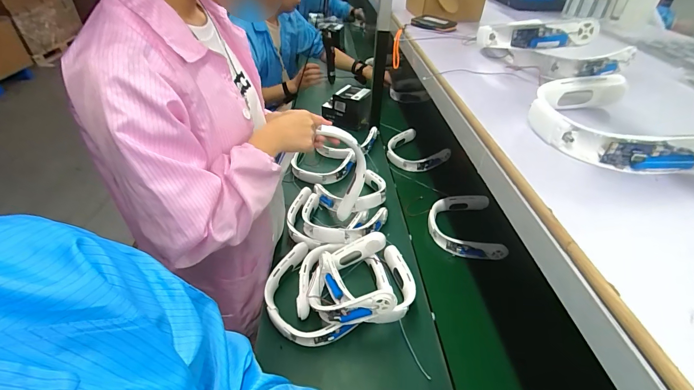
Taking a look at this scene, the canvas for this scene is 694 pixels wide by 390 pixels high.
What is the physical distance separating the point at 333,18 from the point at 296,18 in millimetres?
756

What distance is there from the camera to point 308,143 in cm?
60.1

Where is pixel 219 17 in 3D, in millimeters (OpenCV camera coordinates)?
(-223, -310, 572)

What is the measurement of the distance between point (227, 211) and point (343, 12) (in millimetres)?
1838

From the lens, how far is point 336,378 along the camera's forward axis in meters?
0.69

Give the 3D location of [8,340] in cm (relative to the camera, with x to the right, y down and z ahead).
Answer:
(-17.1, 7.3, 16.5)

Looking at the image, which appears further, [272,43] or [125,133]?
[272,43]

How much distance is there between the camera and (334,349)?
2.395ft

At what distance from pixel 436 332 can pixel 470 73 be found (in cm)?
57.7

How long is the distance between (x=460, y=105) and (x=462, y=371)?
70.1 centimetres

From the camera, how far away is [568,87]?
0.52 metres

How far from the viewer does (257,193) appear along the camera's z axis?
549mm

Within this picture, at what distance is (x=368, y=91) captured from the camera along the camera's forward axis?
1341 mm

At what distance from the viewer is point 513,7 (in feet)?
3.65

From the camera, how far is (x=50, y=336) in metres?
0.18

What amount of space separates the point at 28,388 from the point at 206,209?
333 mm

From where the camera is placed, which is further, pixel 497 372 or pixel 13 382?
pixel 497 372

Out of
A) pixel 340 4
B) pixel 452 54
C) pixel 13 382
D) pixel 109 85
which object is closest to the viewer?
pixel 13 382

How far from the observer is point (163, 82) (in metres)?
0.40

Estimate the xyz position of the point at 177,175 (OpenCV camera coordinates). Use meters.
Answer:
(-0.225, -0.026, 0.434)

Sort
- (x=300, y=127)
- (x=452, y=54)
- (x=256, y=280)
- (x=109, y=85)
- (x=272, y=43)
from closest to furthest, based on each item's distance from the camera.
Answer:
(x=109, y=85)
(x=300, y=127)
(x=256, y=280)
(x=452, y=54)
(x=272, y=43)

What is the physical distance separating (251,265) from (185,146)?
0.33m

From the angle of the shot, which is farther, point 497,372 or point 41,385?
point 497,372
